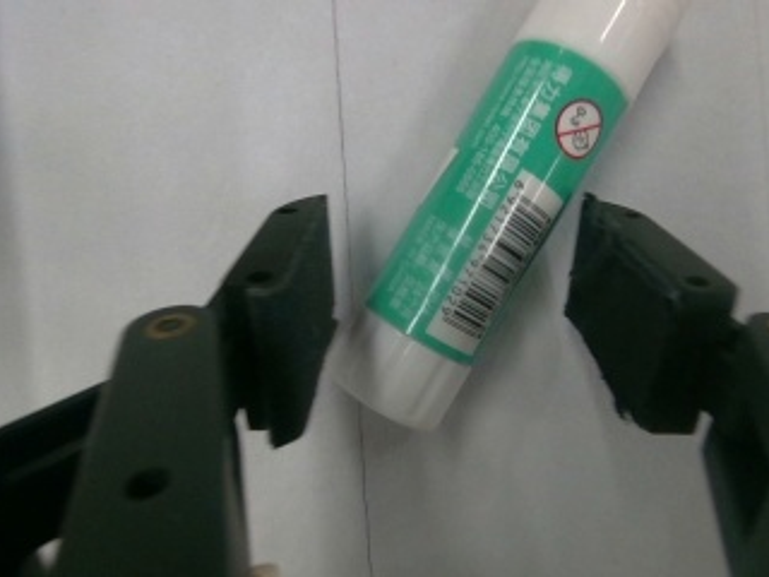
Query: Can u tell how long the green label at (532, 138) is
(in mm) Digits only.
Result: 55
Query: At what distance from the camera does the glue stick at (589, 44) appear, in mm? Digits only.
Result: 89
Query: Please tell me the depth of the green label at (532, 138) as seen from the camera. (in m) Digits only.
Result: 0.089
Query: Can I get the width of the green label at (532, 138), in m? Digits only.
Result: 0.022
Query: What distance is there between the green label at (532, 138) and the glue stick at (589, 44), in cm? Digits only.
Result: 1.9
